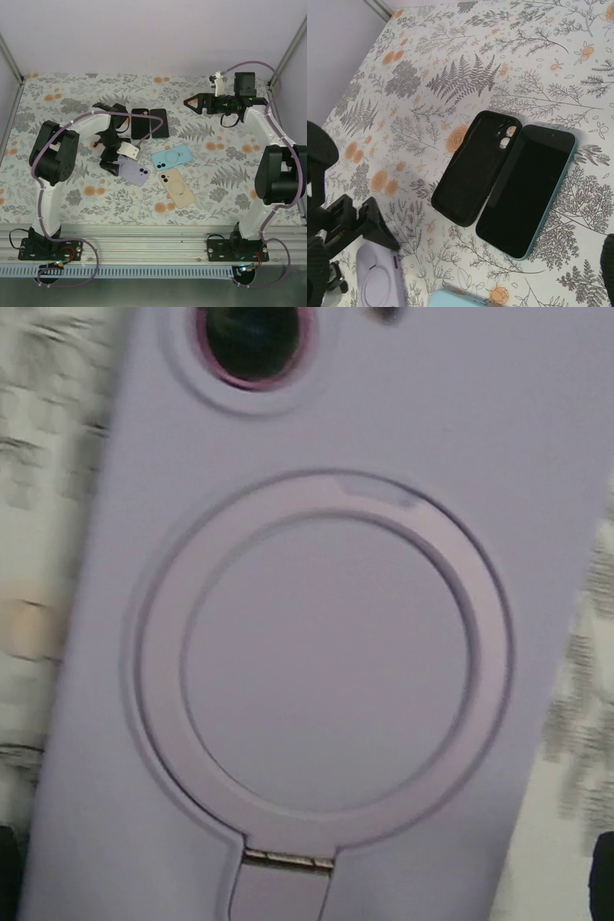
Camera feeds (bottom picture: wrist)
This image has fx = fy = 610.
Ignoring sideways offset, the lilac-cased phone seen at [332, 659] is ahead of the fingertips along the gripper's pointing direction by 0.4 inches.
The alignment correction needed for the lilac-cased phone seen at [332, 659] in the gripper's own frame is 0.1 inches to the right and 1.2 inches up.
